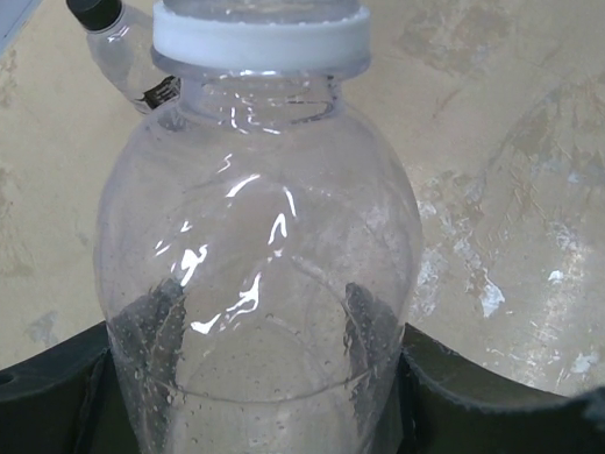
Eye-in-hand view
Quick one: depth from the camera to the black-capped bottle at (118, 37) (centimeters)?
29.5 centimetres.
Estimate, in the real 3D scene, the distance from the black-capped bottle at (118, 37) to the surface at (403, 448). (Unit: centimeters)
30.5 centimetres.
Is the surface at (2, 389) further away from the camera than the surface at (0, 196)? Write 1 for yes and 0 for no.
0
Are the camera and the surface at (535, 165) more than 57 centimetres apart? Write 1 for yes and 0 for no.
0
